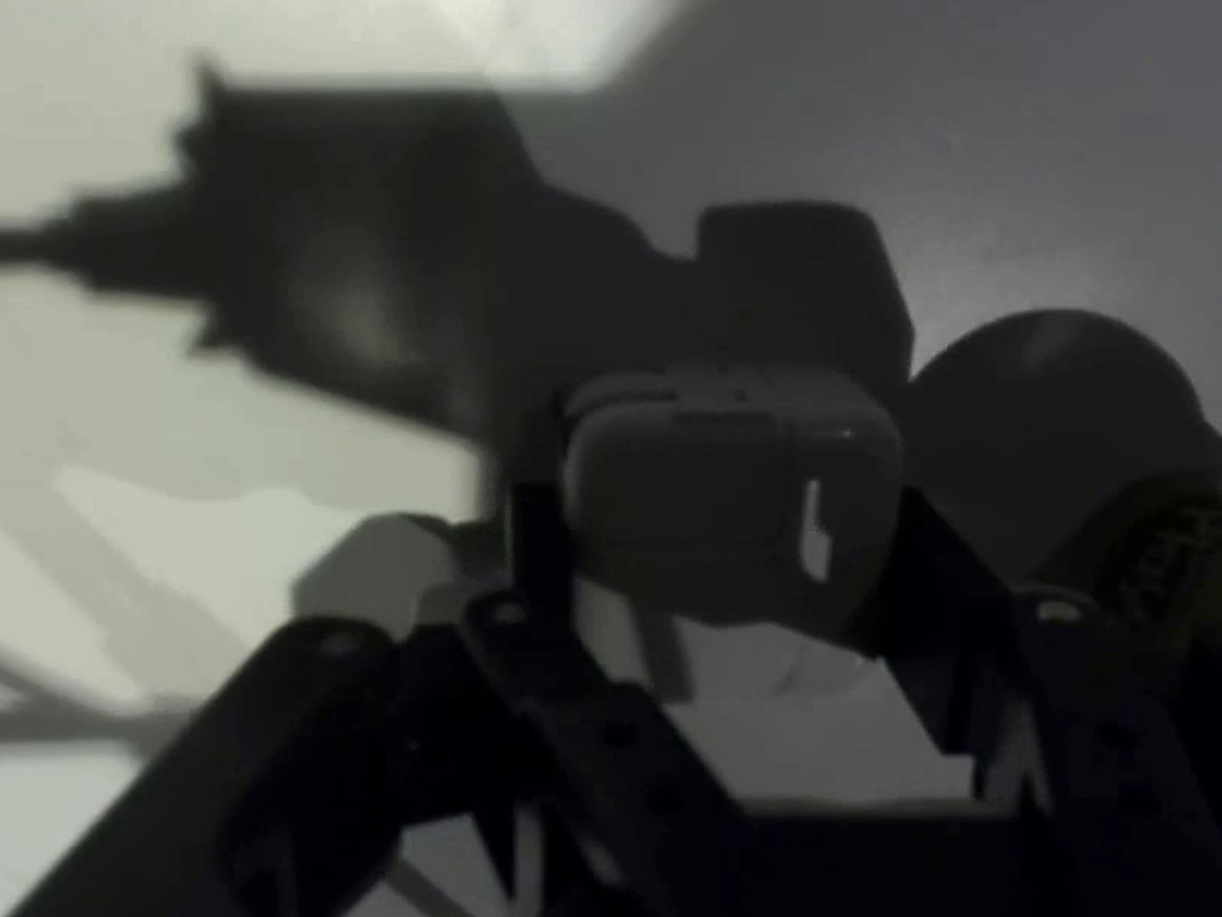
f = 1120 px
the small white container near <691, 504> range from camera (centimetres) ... 14.7
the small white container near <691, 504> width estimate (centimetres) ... 4.5
